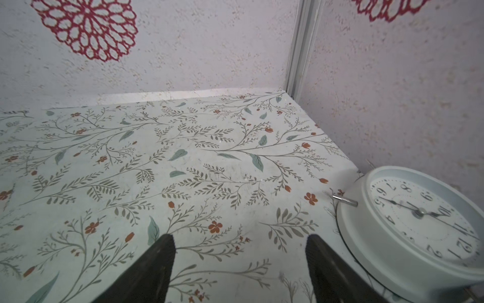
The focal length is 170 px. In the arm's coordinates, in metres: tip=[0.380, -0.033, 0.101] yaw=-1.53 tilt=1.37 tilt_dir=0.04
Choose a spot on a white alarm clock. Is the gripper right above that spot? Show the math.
White alarm clock: at (419, 218)
Where the gripper would land: (240, 295)
Gap right in the image ≈ 0.170 m
Gap up in the image ≈ 0.046 m
Image right, in the arm's axes = (cos(yaw), sin(yaw)) = (cos(-1.53), sin(-1.53)) = (0.041, -0.999)
Image up, in the arm's axes = (-sin(yaw), cos(yaw)) = (0.999, 0.041)
Move = gap right * image right + gap up * image up = 0.170 * (0.041, -0.999) + 0.046 * (0.999, 0.041) = (0.053, -0.168) m
Target = tip + move = (0.380, -0.033) + (0.053, -0.168) = (0.433, -0.201) m
Length of the move = sqrt(0.053^2 + (-0.168)^2) = 0.176 m
Lined up (within 0.02 m)? 0.176 >= 0.02, so no
